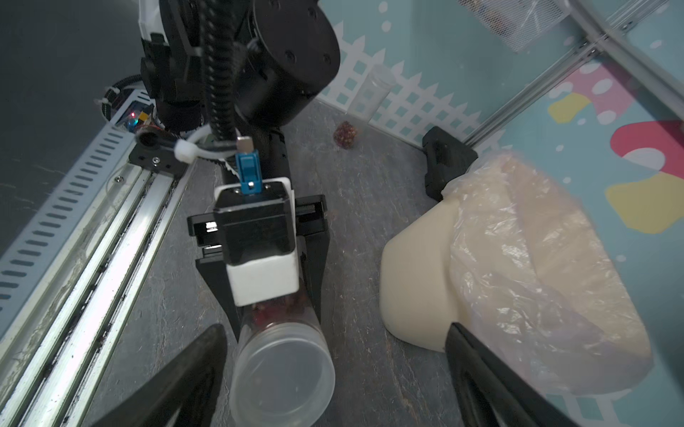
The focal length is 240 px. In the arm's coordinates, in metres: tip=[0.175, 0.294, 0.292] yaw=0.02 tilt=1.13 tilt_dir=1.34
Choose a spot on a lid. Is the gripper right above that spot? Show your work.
Lid: pixel (283, 372)
Going straight down, the gripper lands at: (302, 352)
Error right in the image ≈ -0.006 m
Error up in the image ≈ -0.008 m
Image right, in the arm's axes = (cos(yaw), sin(yaw)) = (cos(0.02), sin(0.02)) = (1.000, 0.020)
Image up, in the arm's axes = (-sin(yaw), cos(yaw)) = (-0.020, 1.000)
Move = error right · image right + error up · image up = -0.006 · (1.000, 0.020) + (-0.008) · (-0.020, 1.000) = (-0.006, -0.008) m
Goal = tip + move = (0.175, 0.294) + (-0.006, -0.008) = (0.169, 0.286) m
Length of the move = √((-0.006)² + (-0.008)²) = 0.010 m
Lined up (within 0.02 m)? 0.010 < 0.02, so yes
